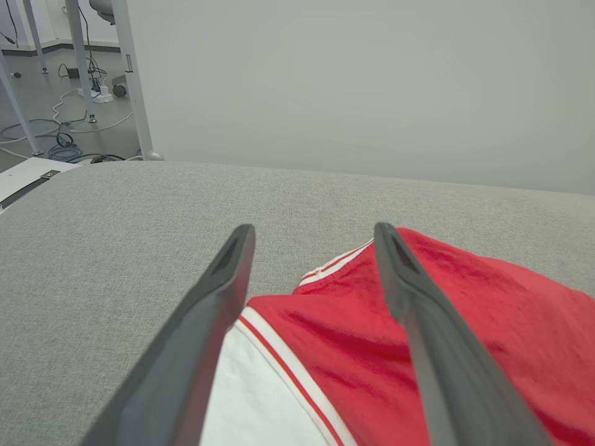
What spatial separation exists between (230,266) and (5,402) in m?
0.226

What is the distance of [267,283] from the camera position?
0.279 metres

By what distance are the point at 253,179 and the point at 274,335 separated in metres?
0.259

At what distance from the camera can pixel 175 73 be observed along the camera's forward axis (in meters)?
0.602

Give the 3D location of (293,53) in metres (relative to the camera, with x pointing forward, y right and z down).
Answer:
(0.572, -0.008, -0.329)

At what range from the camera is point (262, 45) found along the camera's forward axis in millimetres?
564

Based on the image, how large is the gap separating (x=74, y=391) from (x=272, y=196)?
0.887 ft

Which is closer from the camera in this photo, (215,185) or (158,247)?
(158,247)

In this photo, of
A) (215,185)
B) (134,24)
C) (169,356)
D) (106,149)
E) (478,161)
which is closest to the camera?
(169,356)

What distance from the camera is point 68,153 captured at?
114.5cm

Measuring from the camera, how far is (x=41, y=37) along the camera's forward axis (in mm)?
2089

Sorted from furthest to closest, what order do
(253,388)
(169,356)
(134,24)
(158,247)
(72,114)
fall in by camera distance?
(72,114), (134,24), (158,247), (253,388), (169,356)

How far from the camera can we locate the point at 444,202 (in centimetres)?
42.2

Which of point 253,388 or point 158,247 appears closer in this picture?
point 253,388

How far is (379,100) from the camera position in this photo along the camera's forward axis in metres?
0.623

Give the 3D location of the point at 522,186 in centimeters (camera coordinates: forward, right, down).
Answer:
(74.8, 57.4, -9.2)

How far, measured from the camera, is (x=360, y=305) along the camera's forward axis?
9.48 inches

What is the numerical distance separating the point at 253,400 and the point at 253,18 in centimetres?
59.7

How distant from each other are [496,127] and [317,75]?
415mm

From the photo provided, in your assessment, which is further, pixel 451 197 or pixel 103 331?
pixel 451 197

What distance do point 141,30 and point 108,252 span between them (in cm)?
48.5

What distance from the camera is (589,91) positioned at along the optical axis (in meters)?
0.594

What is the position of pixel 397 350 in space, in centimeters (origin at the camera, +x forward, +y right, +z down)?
(21.5, 7.1, 9.1)
